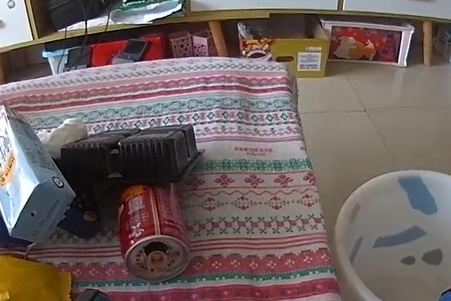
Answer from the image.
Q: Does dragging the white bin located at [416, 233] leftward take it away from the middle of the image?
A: no
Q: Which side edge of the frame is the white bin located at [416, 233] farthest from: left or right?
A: left
